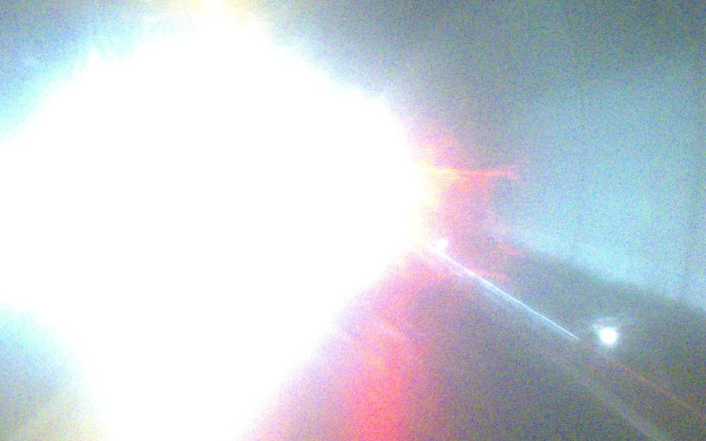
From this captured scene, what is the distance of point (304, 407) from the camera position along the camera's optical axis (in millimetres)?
25832

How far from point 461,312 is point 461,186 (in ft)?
4.49

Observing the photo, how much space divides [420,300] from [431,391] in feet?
3.29

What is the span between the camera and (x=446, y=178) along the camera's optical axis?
1017 inches

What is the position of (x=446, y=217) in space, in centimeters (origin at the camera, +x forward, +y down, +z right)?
(2592, -3, 101)

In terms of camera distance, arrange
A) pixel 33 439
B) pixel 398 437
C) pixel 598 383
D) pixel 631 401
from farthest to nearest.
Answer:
pixel 398 437 → pixel 598 383 → pixel 631 401 → pixel 33 439

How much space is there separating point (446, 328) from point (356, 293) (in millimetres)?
1054

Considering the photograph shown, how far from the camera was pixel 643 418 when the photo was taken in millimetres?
14591

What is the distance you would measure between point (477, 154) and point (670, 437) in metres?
12.3

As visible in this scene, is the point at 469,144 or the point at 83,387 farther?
the point at 469,144

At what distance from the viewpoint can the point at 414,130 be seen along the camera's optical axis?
84.9ft

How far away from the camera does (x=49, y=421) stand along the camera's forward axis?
1425 centimetres

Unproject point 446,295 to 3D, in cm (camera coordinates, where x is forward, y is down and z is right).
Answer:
(2568, 81, 101)

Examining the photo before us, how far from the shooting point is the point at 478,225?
85.0ft

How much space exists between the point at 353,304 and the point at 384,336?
49 cm

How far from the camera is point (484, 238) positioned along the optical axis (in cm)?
2585

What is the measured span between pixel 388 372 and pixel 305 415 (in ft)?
3.34

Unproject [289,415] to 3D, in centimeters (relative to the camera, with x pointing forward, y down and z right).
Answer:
(2588, 210, -69)

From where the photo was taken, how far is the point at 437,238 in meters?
25.8

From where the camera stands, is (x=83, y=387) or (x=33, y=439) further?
(x=83, y=387)

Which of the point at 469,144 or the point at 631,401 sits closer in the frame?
the point at 631,401

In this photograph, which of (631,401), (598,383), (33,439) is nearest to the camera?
(33,439)

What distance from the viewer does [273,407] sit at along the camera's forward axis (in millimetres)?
25920
